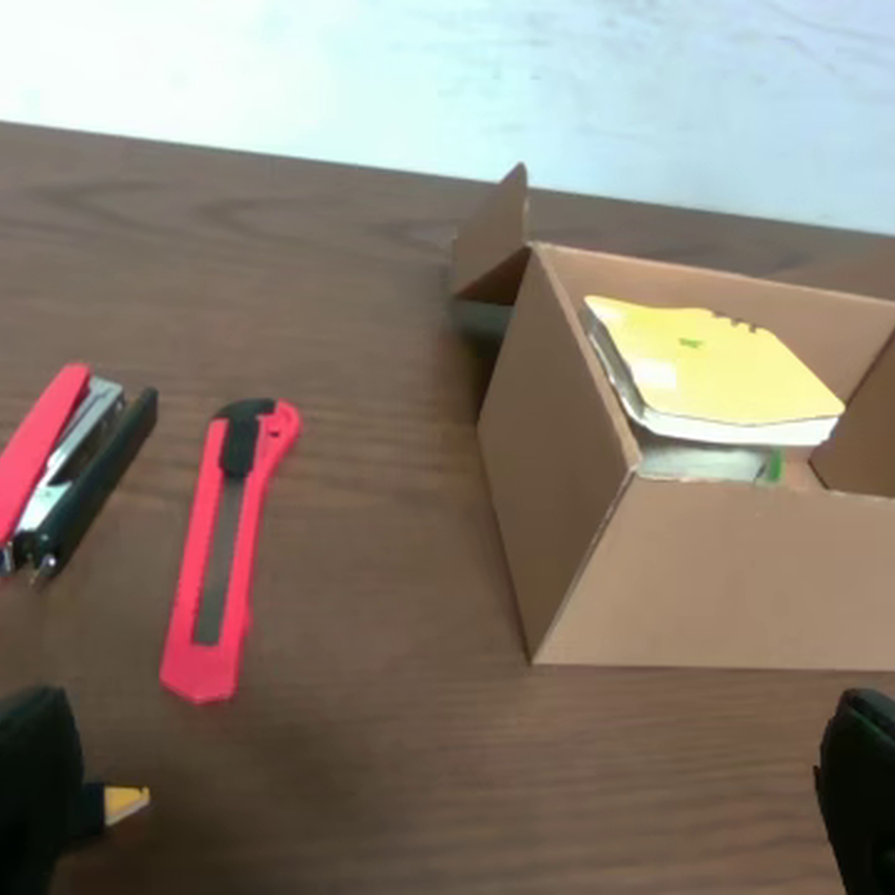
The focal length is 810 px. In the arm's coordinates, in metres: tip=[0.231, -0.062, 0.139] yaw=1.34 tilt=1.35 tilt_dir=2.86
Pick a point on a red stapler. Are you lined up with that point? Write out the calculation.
Red stapler: pixel (55, 473)
Spot straight below the gripper: below the image
Offset right in the image ≈ -0.111 m
Offset up in the image ≈ 0.160 m
Image right, in the arm's axes = (cos(yaw), sin(yaw)) = (cos(1.34), sin(1.34)) = (0.229, 0.973)
Image up, in the arm's axes = (-sin(yaw), cos(yaw)) = (-0.973, 0.229)
Move = offset right × image right + offset up × image up = -0.111 × (0.229, 0.973) + 0.160 × (-0.973, 0.229) = (-0.181, -0.071) m
Goal = tip + move = (0.231, -0.062) + (-0.181, -0.071) = (0.050, -0.133) m
Length of the move = √((-0.181)² + (-0.071)²) = 0.194 m
Lined up (within 0.02 m)? 0.194 ≥ 0.02, so no
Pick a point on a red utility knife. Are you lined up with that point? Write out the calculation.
Red utility knife: pixel (222, 548)
Spot straight below the gripper: below the image
Offset right in the image ≈ -0.049 m
Offset up in the image ≈ 0.153 m
Image right, in the arm's axes = (cos(yaw), sin(yaw)) = (cos(1.34), sin(1.34)) = (0.229, 0.973)
Image up, in the arm's axes = (-sin(yaw), cos(yaw)) = (-0.973, 0.229)
Move = offset right × image right + offset up × image up = -0.049 × (0.229, 0.973) + 0.153 × (-0.973, 0.229) = (-0.160, -0.013) m
Goal = tip + move = (0.231, -0.062) + (-0.160, -0.013) = (0.071, -0.075) m
Length of the move = √((-0.160)² + (-0.013)²) = 0.161 m
Lined up (within 0.02 m)? 0.161 ≥ 0.02, so no
